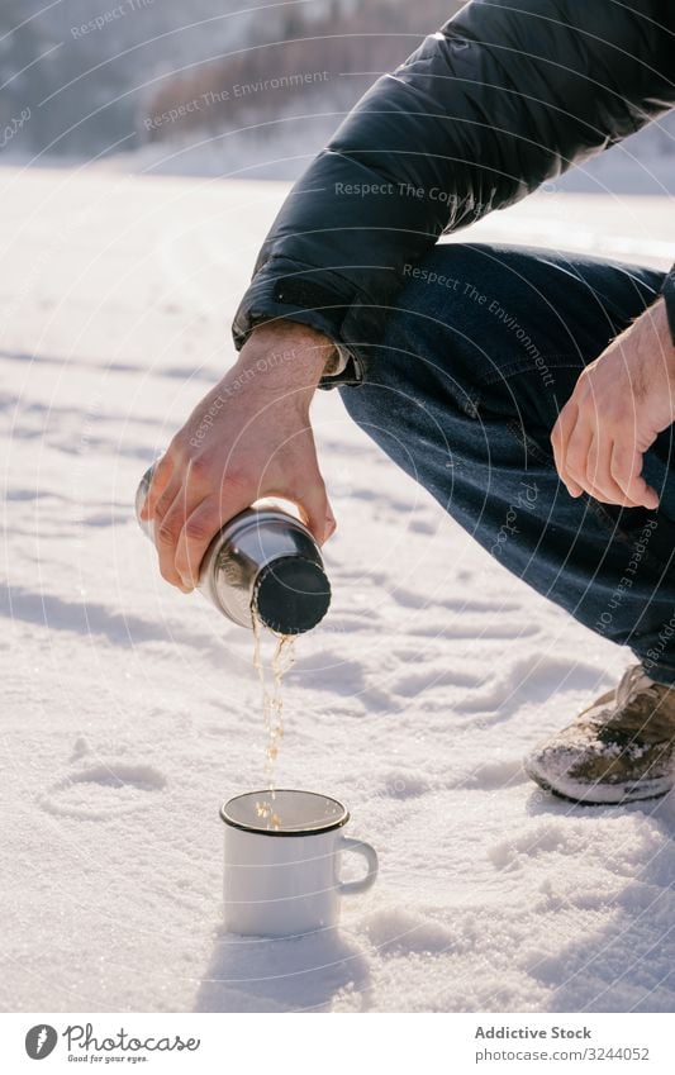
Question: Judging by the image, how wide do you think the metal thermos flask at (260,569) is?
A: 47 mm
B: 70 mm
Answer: B: 70 mm

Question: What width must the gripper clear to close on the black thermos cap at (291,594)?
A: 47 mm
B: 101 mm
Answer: A: 47 mm

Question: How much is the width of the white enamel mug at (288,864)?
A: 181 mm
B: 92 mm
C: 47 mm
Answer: B: 92 mm

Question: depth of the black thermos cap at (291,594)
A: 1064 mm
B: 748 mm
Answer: A: 1064 mm

